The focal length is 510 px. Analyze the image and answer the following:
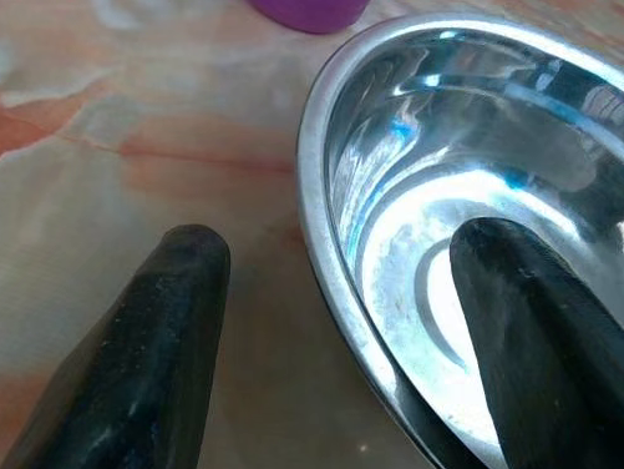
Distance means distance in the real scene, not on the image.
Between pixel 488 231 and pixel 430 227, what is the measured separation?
63mm

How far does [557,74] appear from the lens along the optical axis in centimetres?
15.2

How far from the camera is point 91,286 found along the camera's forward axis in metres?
0.12

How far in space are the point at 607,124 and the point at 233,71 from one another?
0.397 feet

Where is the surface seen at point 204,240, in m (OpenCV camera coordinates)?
(-0.020, 0.001, 0.094)

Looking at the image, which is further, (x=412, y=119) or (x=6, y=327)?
(x=412, y=119)

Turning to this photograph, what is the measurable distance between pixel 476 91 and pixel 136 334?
129 millimetres

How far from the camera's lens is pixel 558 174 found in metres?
0.16

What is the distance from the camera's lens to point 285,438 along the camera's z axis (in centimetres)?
11.2

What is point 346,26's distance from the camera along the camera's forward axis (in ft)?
0.67

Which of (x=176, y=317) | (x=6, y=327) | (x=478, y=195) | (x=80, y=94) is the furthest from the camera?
(x=478, y=195)

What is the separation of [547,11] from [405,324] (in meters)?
0.23

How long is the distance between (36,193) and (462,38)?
0.395 ft

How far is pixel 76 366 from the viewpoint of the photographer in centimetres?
6.1

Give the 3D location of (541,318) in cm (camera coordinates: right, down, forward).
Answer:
(3.2, 1.2, 7.1)

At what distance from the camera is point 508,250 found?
8.6 centimetres

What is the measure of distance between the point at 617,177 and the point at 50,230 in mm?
163

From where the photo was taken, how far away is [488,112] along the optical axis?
0.16 meters

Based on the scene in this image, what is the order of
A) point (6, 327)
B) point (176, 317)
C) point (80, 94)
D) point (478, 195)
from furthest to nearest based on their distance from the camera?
1. point (478, 195)
2. point (80, 94)
3. point (6, 327)
4. point (176, 317)

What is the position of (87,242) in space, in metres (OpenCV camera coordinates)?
(-0.054, 0.002, 0.121)

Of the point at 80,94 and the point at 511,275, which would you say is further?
the point at 80,94

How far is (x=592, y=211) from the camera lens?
0.16 meters

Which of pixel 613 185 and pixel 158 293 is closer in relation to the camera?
pixel 158 293
